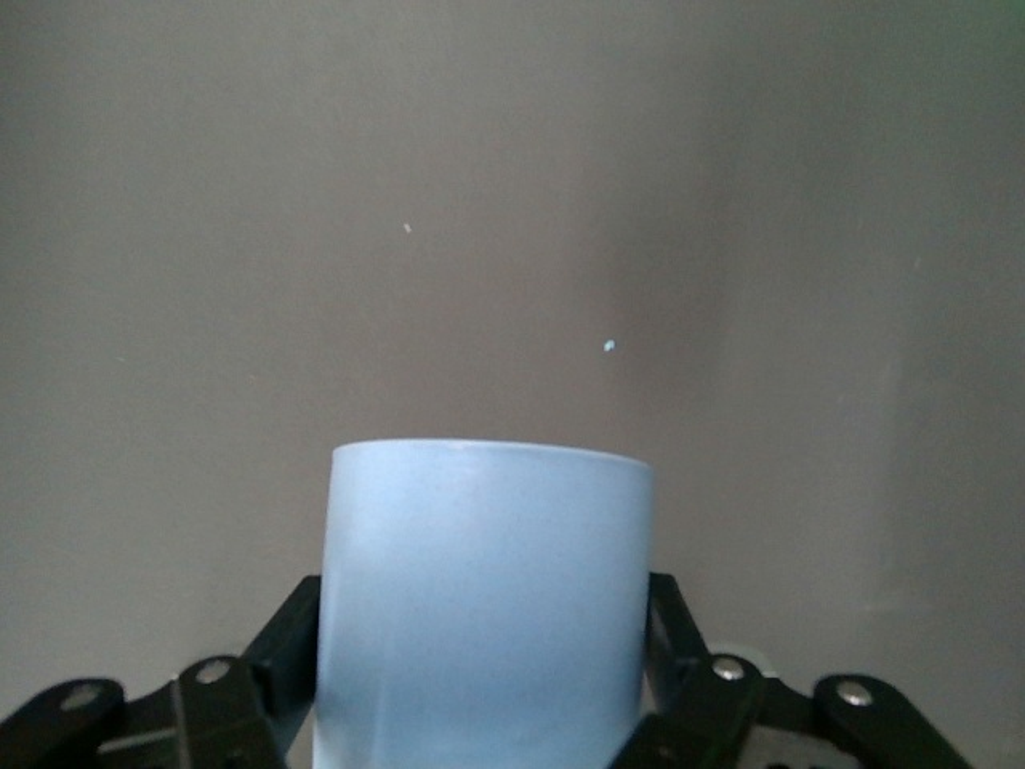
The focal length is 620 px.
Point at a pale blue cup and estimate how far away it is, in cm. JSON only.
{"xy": [486, 588], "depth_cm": 10.8}
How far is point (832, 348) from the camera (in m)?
0.43
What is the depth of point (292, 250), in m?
0.41
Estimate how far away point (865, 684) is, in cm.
10.1
